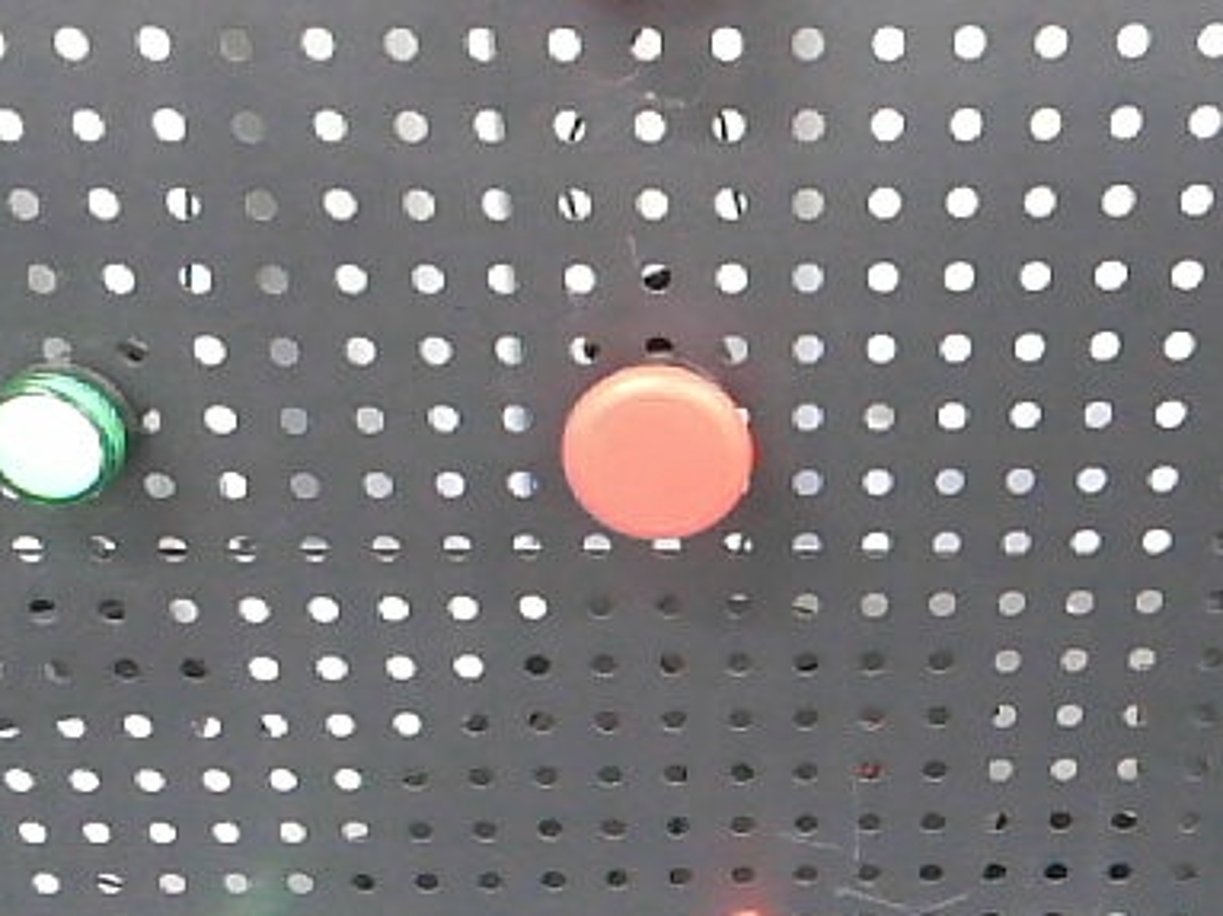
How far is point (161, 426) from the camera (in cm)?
34.1
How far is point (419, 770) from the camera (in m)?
0.38
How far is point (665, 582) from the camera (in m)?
0.36
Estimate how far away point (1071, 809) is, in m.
0.39
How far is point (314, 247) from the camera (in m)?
0.32
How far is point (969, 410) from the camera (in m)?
0.34
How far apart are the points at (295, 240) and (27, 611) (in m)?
0.12
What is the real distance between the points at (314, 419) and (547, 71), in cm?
9.1
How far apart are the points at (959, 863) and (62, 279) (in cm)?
24.6
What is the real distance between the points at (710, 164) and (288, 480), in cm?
11.6
